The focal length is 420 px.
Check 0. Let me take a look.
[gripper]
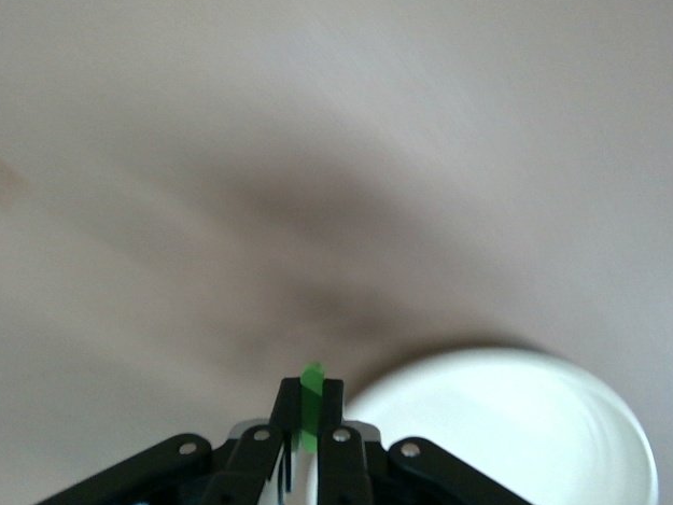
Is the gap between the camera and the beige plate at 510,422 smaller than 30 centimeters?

yes

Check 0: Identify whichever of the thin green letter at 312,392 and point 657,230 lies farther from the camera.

point 657,230

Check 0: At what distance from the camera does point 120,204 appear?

22.4 centimeters

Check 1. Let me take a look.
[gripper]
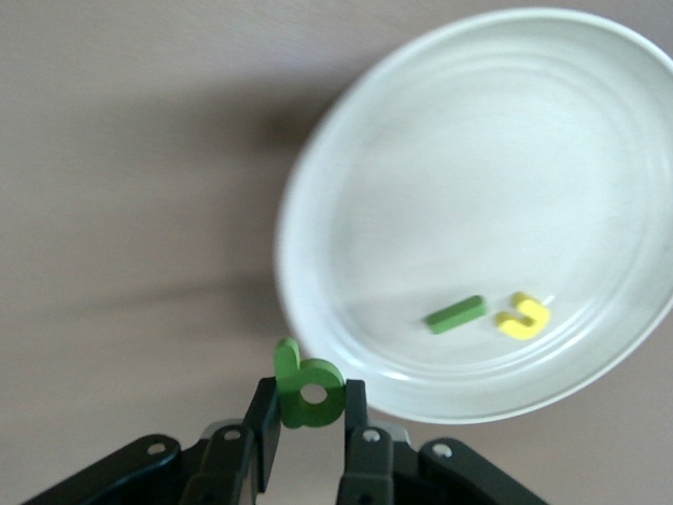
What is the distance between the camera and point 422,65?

16.1 centimeters

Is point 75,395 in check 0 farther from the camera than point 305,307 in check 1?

yes

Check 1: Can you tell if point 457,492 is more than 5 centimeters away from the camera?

yes

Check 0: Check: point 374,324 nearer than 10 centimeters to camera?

no

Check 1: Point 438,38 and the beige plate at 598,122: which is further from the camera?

the beige plate at 598,122

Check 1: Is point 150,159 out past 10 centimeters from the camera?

yes

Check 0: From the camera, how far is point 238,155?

21.6 centimeters

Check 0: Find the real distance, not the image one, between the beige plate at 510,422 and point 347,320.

11.9 centimeters

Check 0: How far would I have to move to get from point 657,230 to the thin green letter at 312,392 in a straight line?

20.5 centimeters

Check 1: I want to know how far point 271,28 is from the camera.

16.6 centimeters

